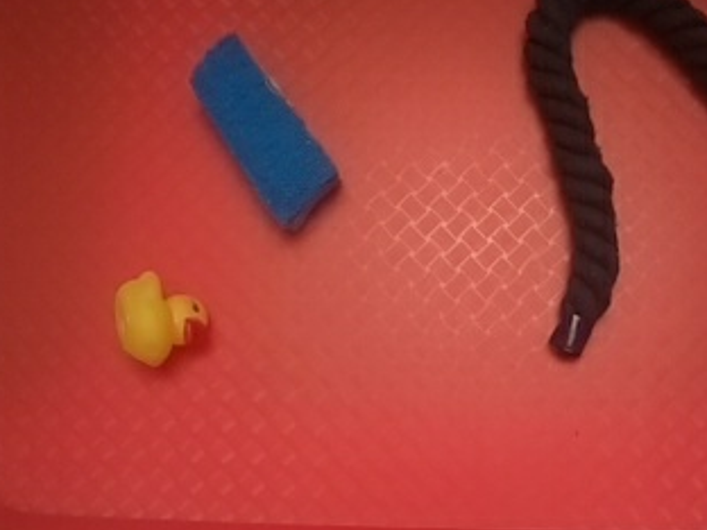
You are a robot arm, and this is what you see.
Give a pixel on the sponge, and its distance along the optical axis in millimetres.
(266,130), 285 millimetres

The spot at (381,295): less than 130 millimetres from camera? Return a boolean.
false

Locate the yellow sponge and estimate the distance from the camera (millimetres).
I'd need a view that shows the yellow sponge, and this one doesn't.

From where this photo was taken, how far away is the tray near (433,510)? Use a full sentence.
The camera's distance to the tray near (433,510) comes out to 269 millimetres.

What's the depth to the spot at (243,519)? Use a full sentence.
The spot at (243,519) appears at a camera distance of 277 millimetres.

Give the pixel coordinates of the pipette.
I can't find the pipette in this picture.

